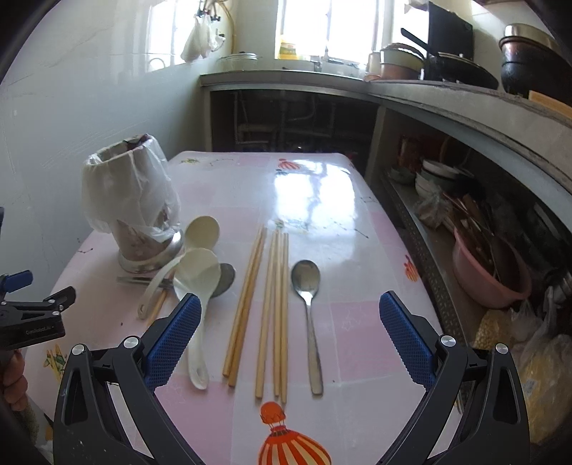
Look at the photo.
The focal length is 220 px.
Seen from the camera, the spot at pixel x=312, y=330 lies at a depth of 0.222 m.
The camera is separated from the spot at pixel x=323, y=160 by 0.638 m.
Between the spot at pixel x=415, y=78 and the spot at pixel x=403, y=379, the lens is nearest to the spot at pixel x=403, y=379.
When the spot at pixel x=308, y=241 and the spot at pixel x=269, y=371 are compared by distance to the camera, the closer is the spot at pixel x=269, y=371.
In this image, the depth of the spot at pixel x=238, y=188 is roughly 0.462 m.
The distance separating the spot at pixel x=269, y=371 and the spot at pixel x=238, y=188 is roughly 0.376 m.
